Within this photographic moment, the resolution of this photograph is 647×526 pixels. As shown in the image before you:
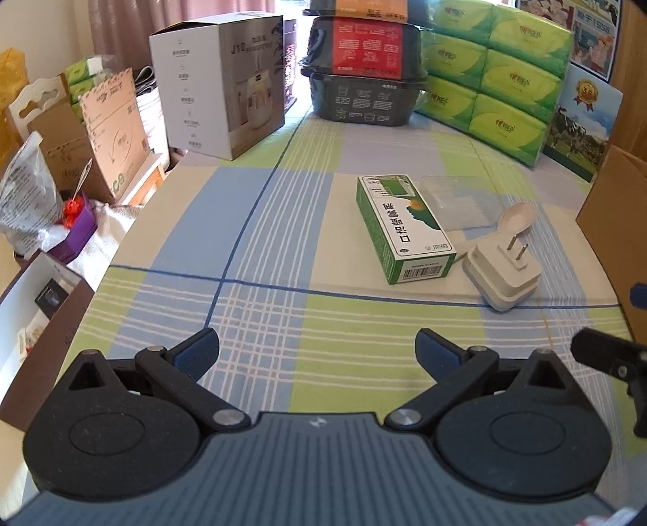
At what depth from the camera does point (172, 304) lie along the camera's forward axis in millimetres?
230

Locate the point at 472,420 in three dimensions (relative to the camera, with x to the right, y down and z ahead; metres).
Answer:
(0.035, 0.037, 0.055)

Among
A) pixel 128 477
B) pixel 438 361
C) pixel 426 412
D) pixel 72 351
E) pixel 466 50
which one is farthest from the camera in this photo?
pixel 466 50

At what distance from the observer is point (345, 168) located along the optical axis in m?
0.373

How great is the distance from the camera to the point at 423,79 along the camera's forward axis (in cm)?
40.8

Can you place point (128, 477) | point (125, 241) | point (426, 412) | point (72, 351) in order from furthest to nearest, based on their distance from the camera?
point (125, 241)
point (72, 351)
point (426, 412)
point (128, 477)

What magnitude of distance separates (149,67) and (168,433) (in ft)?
4.686

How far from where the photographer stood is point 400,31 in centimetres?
35.0

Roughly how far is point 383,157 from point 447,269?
21.1 cm

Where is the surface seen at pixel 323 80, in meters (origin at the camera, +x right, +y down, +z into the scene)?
(0.004, -0.275, 0.411)

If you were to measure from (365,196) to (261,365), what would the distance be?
0.183m

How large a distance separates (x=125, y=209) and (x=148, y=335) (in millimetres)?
733

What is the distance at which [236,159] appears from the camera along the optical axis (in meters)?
0.385

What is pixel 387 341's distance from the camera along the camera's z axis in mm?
214

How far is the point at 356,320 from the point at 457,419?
171 millimetres

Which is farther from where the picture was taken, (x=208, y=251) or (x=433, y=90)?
(x=433, y=90)

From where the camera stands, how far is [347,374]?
19.6cm

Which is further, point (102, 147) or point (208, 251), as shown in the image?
point (102, 147)

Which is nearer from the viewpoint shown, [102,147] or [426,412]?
[426,412]

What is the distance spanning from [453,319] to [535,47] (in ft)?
1.431

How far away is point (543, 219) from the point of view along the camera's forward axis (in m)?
0.324

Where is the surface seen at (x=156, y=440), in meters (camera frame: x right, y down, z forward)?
(-0.035, 0.038, 0.048)

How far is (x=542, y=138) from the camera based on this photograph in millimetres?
367
